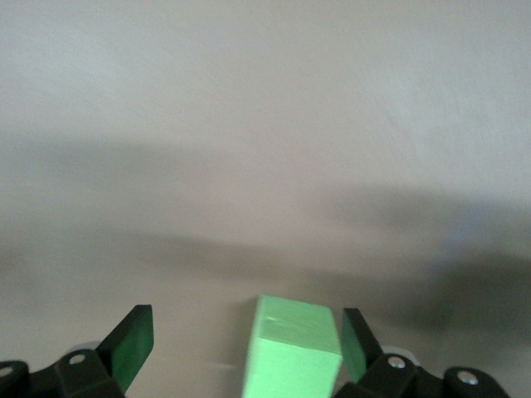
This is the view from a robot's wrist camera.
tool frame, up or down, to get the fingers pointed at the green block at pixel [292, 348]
Down
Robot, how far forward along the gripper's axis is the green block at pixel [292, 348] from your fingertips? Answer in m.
0.057 m
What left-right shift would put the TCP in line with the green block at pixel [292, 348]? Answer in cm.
Right by 2.7 cm
